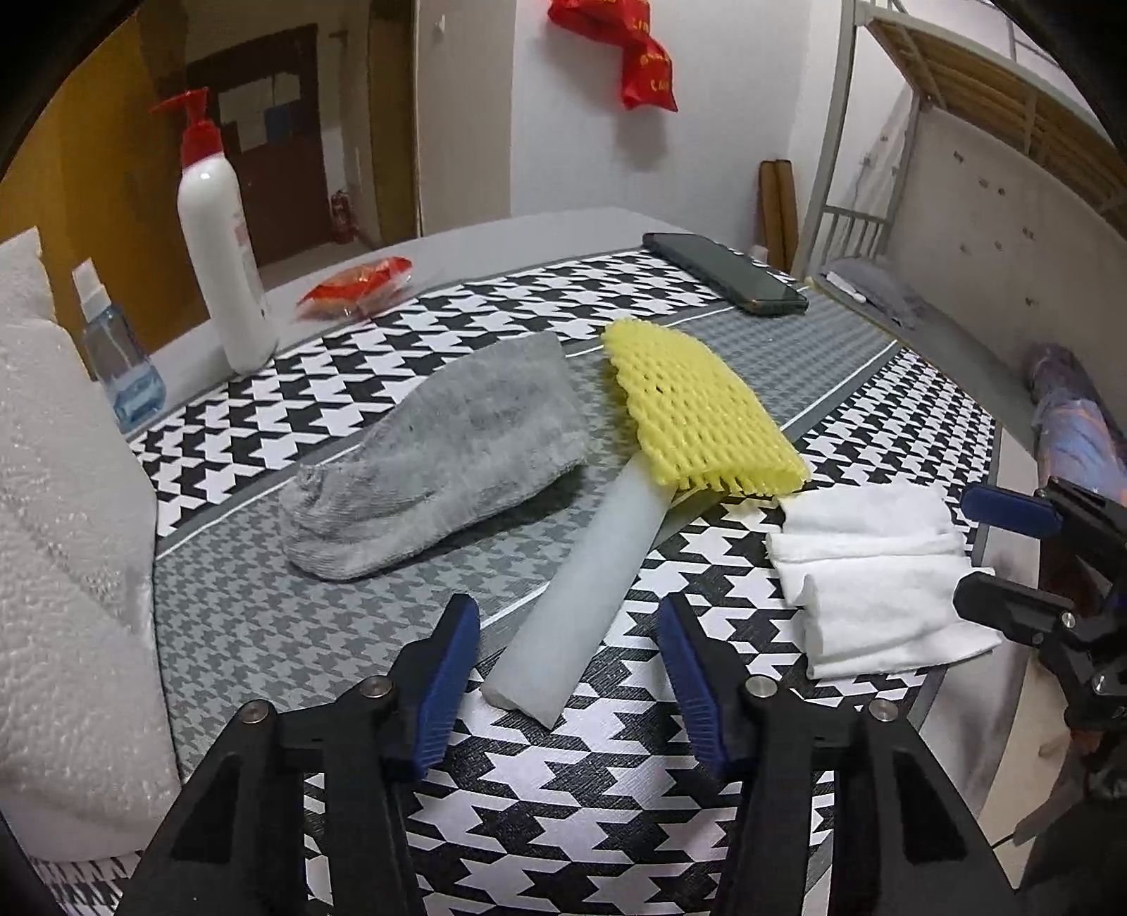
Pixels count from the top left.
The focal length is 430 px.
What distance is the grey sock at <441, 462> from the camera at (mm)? I'd say 159 millimeters.
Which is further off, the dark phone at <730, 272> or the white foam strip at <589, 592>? The dark phone is more distant.
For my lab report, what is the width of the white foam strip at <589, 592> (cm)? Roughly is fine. 2 centimeters or so.
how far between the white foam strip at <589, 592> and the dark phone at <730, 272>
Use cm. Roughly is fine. About 31 centimeters.
